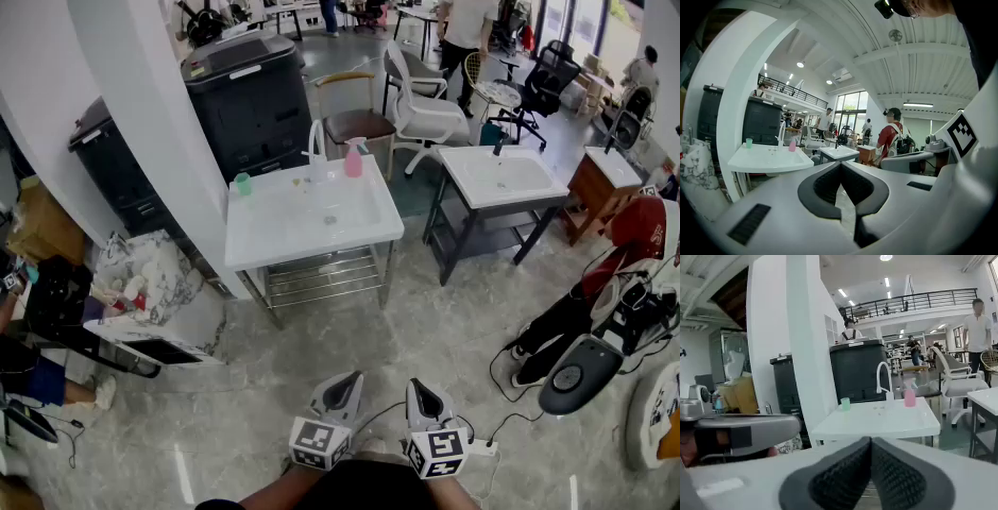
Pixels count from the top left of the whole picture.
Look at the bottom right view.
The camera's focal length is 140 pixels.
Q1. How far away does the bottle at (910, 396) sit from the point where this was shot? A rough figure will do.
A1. approx. 3 ft

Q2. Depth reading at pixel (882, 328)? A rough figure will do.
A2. approx. 20 ft

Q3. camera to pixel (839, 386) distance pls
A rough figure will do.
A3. approx. 4 ft

